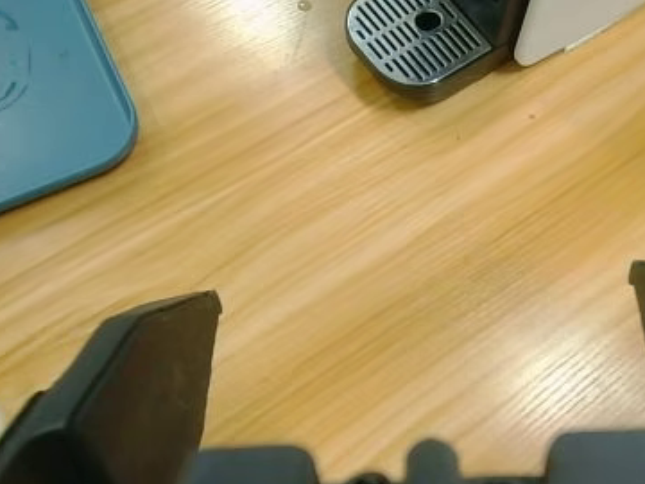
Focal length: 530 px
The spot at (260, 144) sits 37.3 cm from the camera.
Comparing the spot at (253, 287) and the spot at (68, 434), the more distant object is the spot at (253, 287).
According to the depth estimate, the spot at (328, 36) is 40.8 cm from the camera.
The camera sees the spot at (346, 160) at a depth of 36.4 cm.
